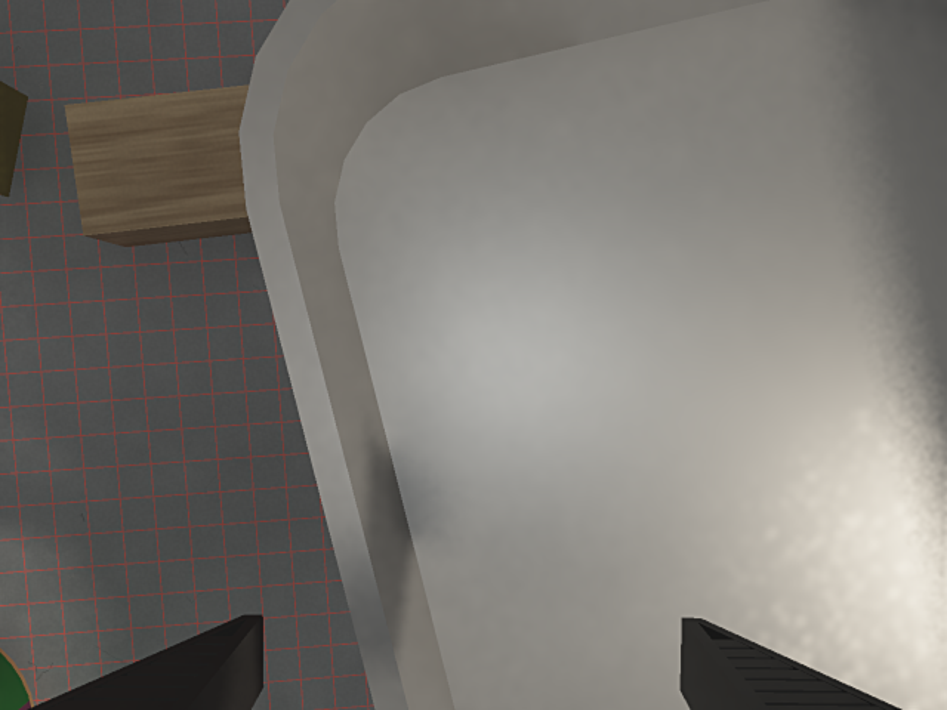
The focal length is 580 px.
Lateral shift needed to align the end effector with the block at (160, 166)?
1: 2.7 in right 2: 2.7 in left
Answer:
2
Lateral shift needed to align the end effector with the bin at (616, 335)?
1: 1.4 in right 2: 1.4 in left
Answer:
1
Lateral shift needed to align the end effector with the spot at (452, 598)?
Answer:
0.2 in left
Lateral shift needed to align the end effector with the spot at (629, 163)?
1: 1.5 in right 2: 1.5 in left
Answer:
1
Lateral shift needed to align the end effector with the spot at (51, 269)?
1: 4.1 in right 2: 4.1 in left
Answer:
2
